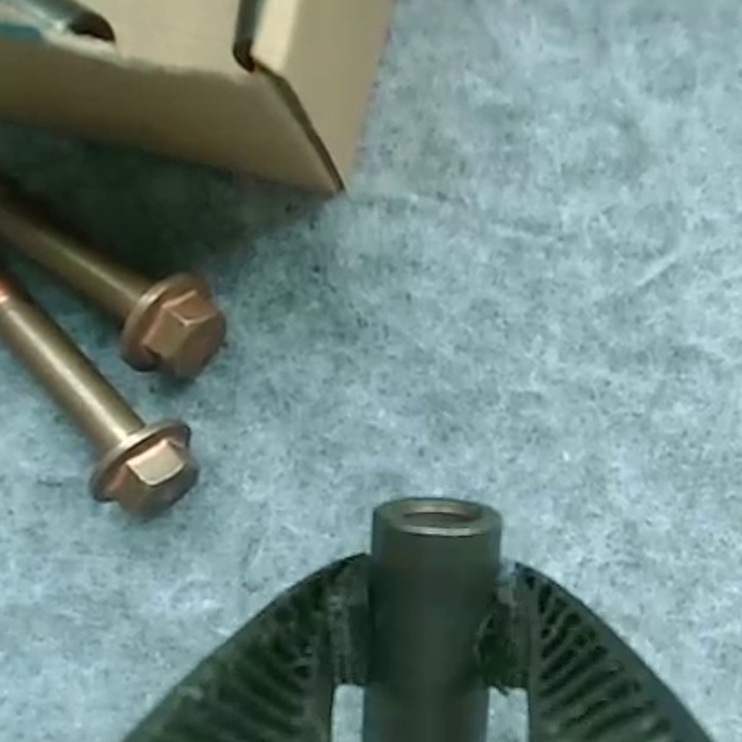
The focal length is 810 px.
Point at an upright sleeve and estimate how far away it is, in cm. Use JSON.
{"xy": [431, 643], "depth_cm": 11.0}
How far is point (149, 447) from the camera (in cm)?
14.5
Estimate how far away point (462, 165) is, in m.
0.159
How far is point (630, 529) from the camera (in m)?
0.155
